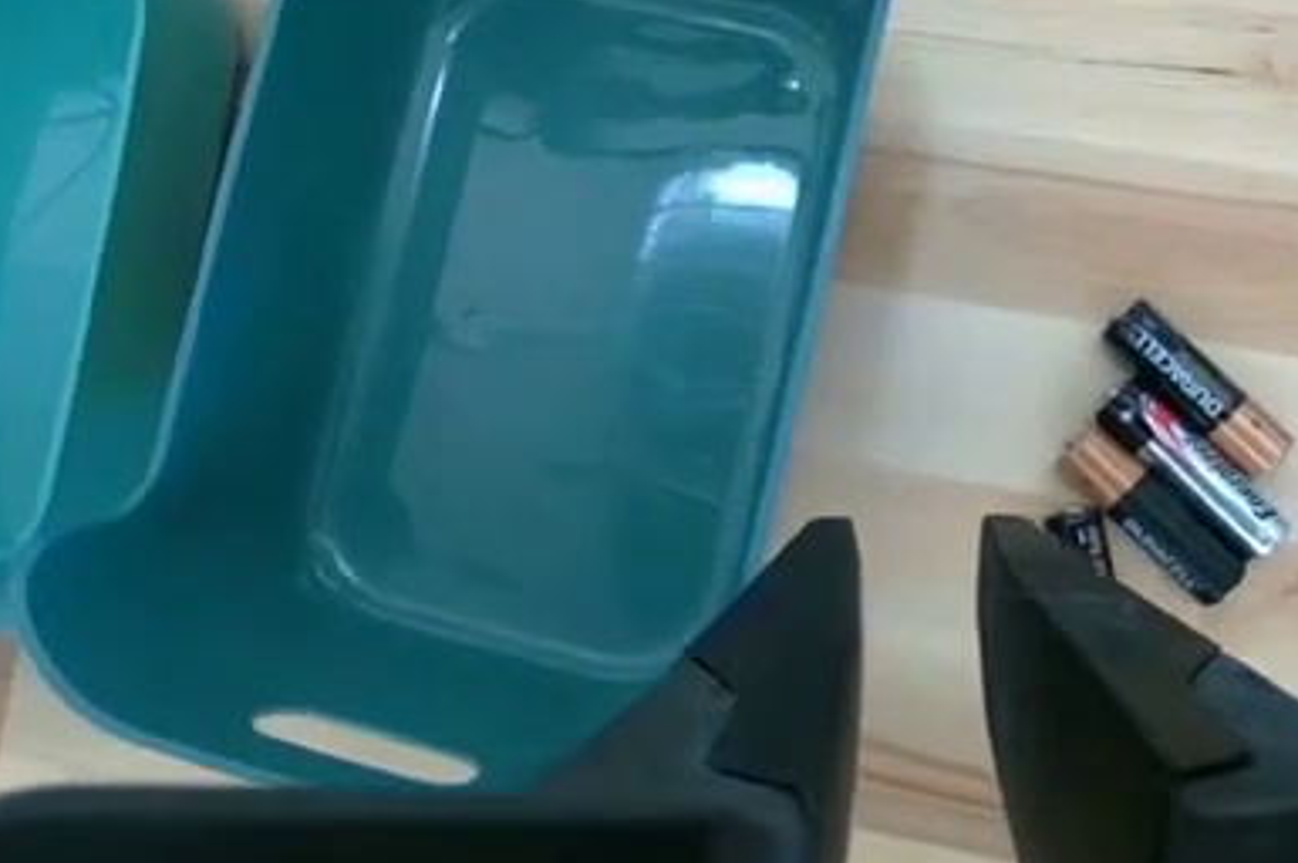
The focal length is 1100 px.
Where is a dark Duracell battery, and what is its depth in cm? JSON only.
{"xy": [1141, 423], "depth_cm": 25.2}
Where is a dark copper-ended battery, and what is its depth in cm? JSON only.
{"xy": [1171, 362], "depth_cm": 25.1}
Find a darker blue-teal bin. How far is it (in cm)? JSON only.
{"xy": [436, 541], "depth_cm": 27.7}
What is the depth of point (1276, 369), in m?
0.262
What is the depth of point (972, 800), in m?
0.262
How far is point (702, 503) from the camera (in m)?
0.270
